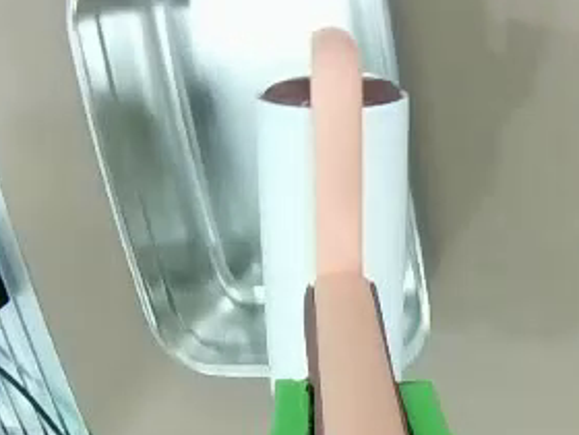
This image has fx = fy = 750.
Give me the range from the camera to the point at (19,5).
Depth: 36.4 cm.

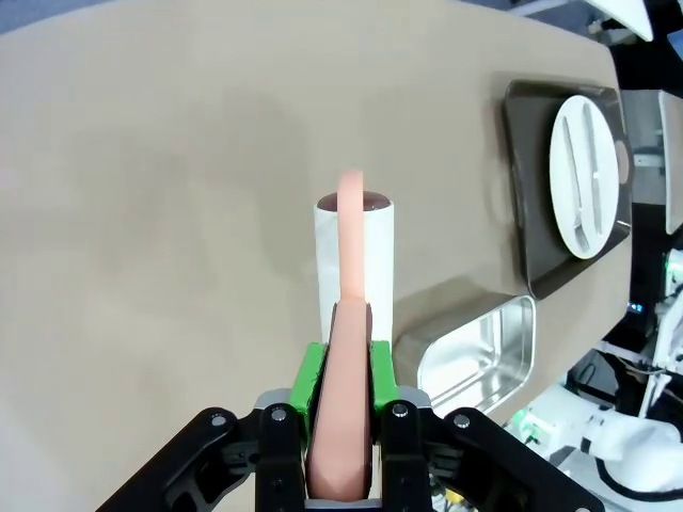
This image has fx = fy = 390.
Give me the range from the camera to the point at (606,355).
Depth: 176.5 cm.

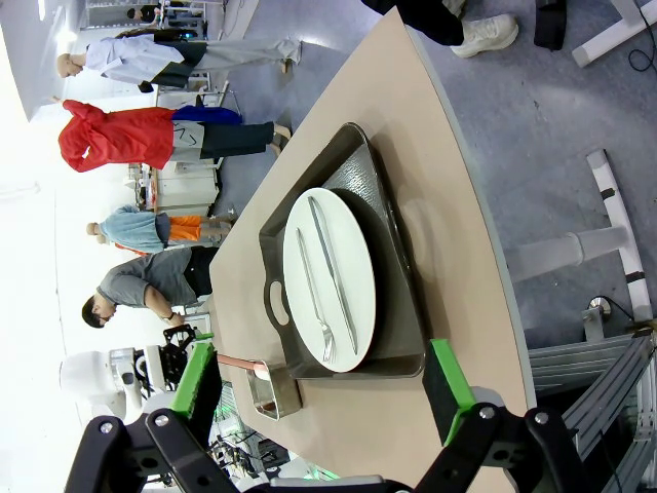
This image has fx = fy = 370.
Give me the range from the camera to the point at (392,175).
Depth: 40.1 cm.

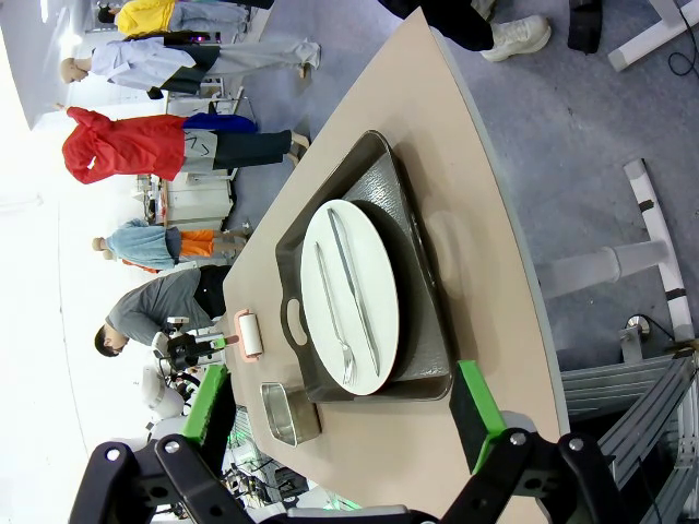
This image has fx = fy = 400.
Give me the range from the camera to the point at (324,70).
Depth: 218.5 cm.

